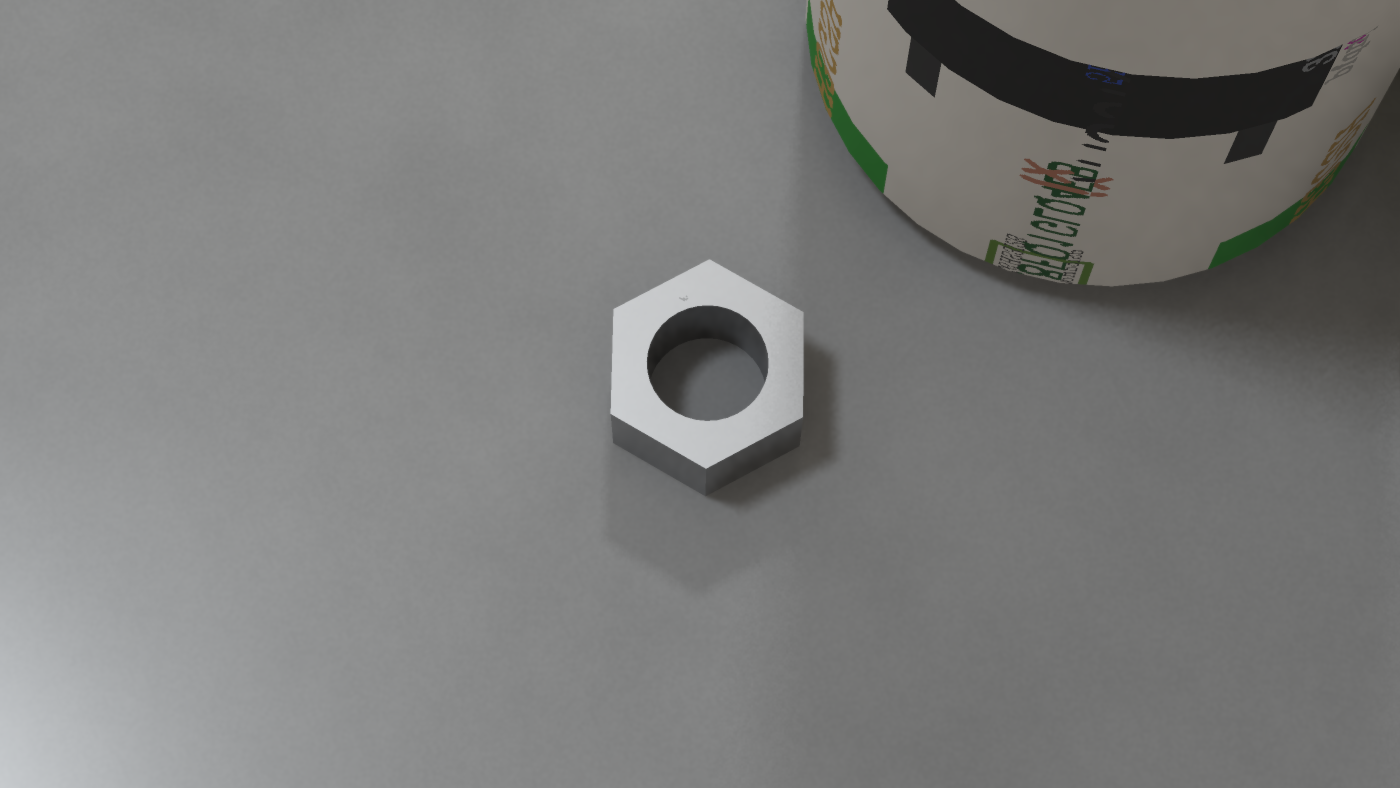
estimated depth of the nut at [712, 316] (centimetres): 39.8
depth to pixel [1159, 572] (centimetres): 39.7
pixel [957, 65] depth (from camera) (centimetres): 35.4
pixel [916, 2] camera distance (centimetres): 34.9
